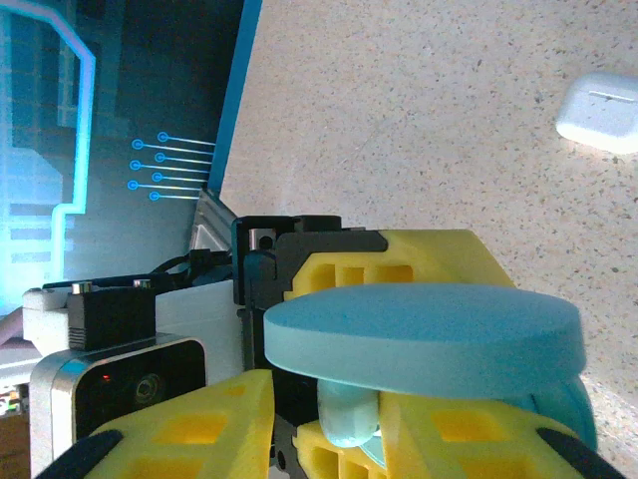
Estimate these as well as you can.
where's the lid relative to the fingertips? xyz in cm, axes x right, y down, z forward
[1.4, -2.1, -3.6]
